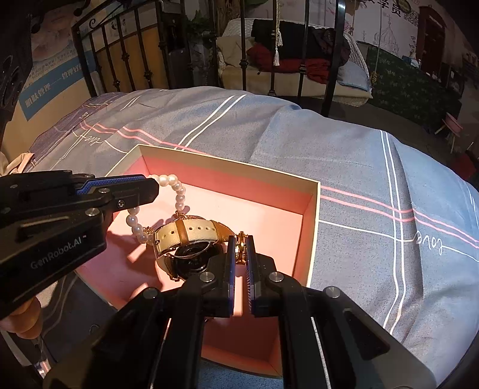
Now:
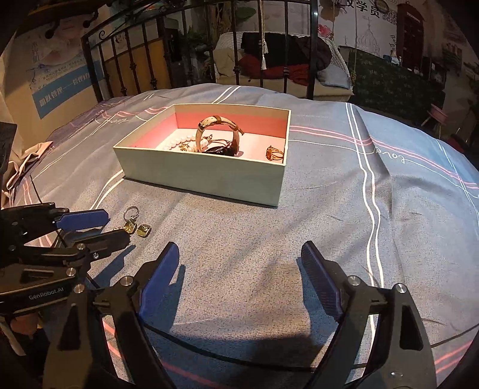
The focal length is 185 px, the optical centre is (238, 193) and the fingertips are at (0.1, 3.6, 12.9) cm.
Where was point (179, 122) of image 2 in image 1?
[150, 169]
